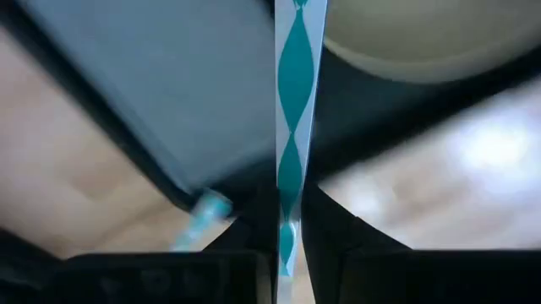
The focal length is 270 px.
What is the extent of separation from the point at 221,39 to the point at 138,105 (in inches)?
3.35

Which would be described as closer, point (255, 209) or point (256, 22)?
point (255, 209)

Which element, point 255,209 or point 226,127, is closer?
point 255,209

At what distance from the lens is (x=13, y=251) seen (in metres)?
0.297

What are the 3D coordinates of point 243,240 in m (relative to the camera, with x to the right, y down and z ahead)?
(-0.006, 0.020, 0.063)

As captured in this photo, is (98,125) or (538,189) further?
(538,189)

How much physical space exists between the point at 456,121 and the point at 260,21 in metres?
0.209

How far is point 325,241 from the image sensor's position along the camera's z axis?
69mm

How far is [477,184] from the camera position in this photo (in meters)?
0.320

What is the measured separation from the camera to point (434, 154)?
0.288 m

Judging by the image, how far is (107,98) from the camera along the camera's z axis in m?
0.211

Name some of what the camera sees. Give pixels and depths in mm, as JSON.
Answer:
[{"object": "teal-and-white patterned handle", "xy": [291, 144], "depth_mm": 92}, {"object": "napkin", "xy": [169, 76], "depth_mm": 209}]

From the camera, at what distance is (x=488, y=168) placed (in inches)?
12.31

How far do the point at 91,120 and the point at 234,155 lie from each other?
12.0cm

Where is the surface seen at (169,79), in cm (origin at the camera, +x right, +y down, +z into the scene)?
(-7.7, -5.5, 21.1)

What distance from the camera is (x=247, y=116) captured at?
23.8 cm

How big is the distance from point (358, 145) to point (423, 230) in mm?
176

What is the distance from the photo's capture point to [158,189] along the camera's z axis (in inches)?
10.63
